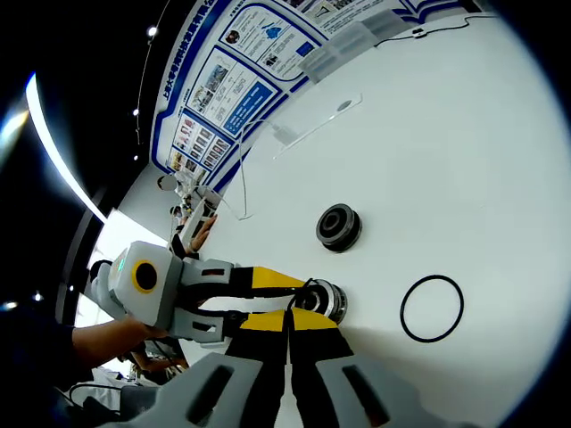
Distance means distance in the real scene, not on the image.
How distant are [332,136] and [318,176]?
3.85 inches

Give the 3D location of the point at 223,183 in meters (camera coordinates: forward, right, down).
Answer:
(3.580, -1.318, -0.758)

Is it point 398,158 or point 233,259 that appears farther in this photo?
point 233,259

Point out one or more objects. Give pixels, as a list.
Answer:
- loose rubber ring (405, 308)

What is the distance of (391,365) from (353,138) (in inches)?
10.93

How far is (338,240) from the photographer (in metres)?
0.156

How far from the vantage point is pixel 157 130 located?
2.595 m

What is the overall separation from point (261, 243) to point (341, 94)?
0.434m

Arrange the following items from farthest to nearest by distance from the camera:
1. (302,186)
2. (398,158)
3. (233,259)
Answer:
(233,259) > (302,186) > (398,158)

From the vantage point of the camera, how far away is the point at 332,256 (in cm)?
17.4

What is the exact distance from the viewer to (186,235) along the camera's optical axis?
1867 mm

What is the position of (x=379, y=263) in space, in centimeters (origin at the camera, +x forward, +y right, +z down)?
(13.2, 7.0, 3.3)

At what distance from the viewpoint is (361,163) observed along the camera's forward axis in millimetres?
210

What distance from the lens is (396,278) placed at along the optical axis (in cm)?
11.4

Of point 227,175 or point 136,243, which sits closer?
point 136,243

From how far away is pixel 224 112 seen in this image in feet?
7.186

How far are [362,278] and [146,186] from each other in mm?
4793

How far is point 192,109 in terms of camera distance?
2.166m
